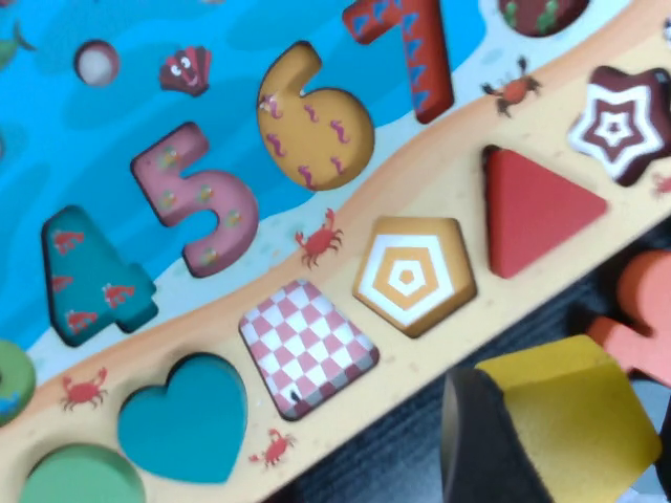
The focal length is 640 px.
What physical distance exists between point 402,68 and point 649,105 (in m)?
0.071

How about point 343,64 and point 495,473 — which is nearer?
point 495,473

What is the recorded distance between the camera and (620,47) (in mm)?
180

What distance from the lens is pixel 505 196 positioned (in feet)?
0.585

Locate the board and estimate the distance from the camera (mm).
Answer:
(211,94), 176 mm

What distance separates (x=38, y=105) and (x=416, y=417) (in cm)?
13.8

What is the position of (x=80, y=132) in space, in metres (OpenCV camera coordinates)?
(-0.070, -0.034, 0.175)

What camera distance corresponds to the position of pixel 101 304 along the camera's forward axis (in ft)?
0.603

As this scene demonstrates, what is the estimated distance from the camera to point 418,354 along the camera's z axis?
0.612ft

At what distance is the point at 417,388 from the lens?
7.40 inches

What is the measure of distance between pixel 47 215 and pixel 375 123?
0.094 m

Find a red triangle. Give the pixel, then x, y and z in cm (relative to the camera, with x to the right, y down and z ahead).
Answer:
(529,204), at (5.4, -1.5, 17.9)

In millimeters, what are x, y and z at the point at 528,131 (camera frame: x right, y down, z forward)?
(54, -36, 181)

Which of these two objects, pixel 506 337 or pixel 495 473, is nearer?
pixel 495 473

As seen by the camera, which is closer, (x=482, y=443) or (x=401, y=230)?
(x=482, y=443)

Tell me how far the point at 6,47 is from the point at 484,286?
148 mm

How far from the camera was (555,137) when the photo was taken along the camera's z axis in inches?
7.16

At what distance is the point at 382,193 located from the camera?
0.182 metres

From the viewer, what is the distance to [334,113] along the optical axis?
181 millimetres
